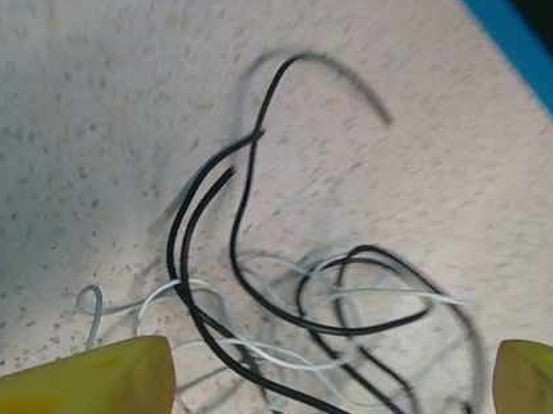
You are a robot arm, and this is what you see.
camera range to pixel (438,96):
32.6cm
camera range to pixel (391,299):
26.7cm
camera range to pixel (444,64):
33.7cm
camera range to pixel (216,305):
22.8cm
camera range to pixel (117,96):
23.5cm
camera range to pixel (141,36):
24.8cm
